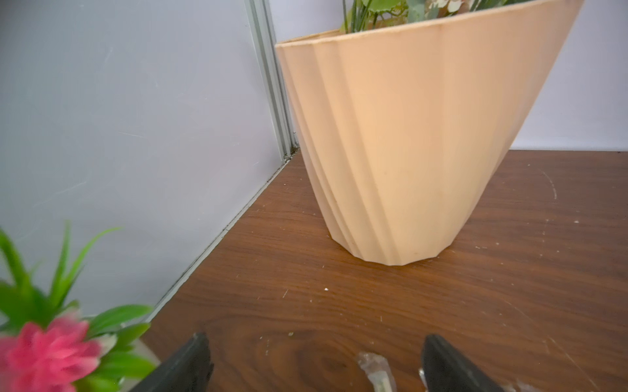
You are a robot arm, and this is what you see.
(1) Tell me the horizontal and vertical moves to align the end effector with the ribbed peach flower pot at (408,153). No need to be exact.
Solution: Before approaching the ribbed peach flower pot at (408,153), the arm must first move 62mm right and 55mm up.
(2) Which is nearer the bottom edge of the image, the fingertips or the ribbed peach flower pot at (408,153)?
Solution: The fingertips are nearer the bottom of the image than the ribbed peach flower pot at (408,153).
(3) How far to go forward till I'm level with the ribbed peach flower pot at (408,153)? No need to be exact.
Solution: Along the gripper's pointing direction, the ribbed peach flower pot at (408,153) lies ahead of the fingertips by 83mm.
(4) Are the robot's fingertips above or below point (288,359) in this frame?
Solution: In the frame, the robot's fingertips are above point (288,359).
